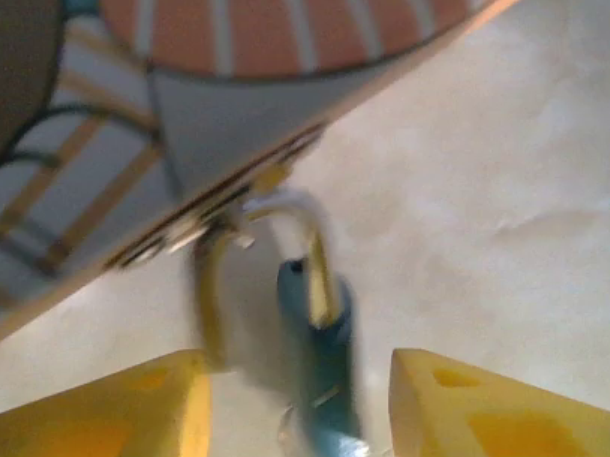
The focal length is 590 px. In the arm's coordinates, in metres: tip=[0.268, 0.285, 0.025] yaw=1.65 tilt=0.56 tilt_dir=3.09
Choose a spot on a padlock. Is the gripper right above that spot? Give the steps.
Padlock: at (315, 366)
Spot straight below the gripper: (300, 378)
Error right in the image ≈ 0.003 m
Error up in the image ≈ 0.002 m
Image right, in the arm's axes = (cos(yaw), sin(yaw)) = (cos(1.65), sin(1.65)) = (-0.079, 0.997)
Image up, in the arm's axes = (-sin(yaw), cos(yaw)) = (-0.997, -0.079)
Move = error right * image right + error up * image up = 0.003 * (-0.079, 0.997) + 0.002 * (-0.997, -0.079) = (-0.002, 0.003) m
Target = tip + move = (0.268, 0.285) + (-0.002, 0.003) = (0.266, 0.288) m
Length of the move = sqrt((-0.002)^2 + 0.003^2) = 0.004 m
Lined up (within 0.02 m)? 0.004 < 0.02, so yes
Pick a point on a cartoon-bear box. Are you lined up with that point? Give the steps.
Cartoon-bear box: at (89, 0)
Spot straight below the gripper: (300, 378)
Error right in the image ≈ -0.019 m
Error up in the image ≈ 0.041 m
Image right, in the arm's axes = (cos(yaw), sin(yaw)) = (cos(1.65), sin(1.65)) = (-0.079, 0.997)
Image up, in the arm's axes = (-sin(yaw), cos(yaw)) = (-0.997, -0.079)
Move = error right * image right + error up * image up = -0.019 * (-0.079, 0.997) + 0.041 * (-0.997, -0.079) = (-0.039, -0.022) m
Target = tip + move = (0.268, 0.285) + (-0.039, -0.022) = (0.229, 0.263) m
Length of the move = sqrt((-0.039)^2 + (-0.022)^2) = 0.045 m
Lined up (within 0.02 m)? 0.045 >= 0.02, so no
